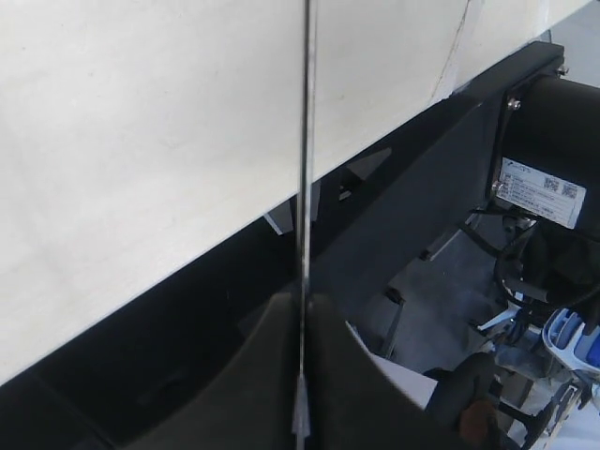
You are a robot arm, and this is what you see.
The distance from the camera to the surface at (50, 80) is 14 centimetres.
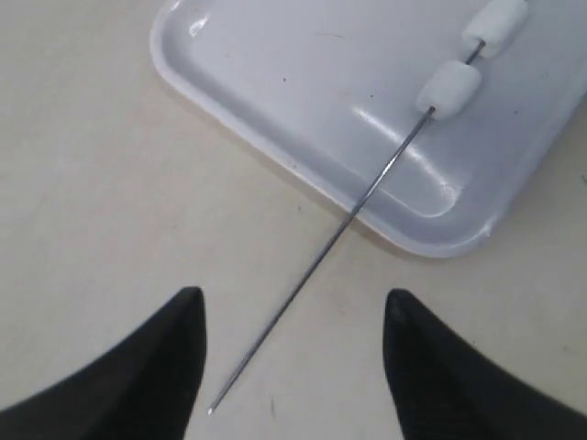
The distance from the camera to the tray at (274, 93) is 23 centimetres.
